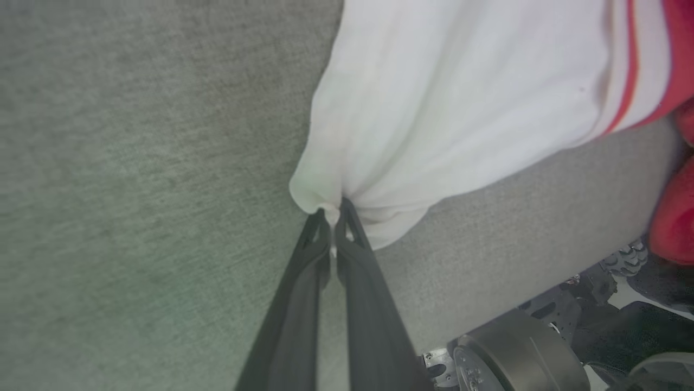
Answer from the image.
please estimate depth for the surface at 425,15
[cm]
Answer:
Approximately 7.8 centimeters.
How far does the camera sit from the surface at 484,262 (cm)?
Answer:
Approximately 12.0 centimeters.
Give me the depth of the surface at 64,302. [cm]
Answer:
Approximately 8.7 centimeters.
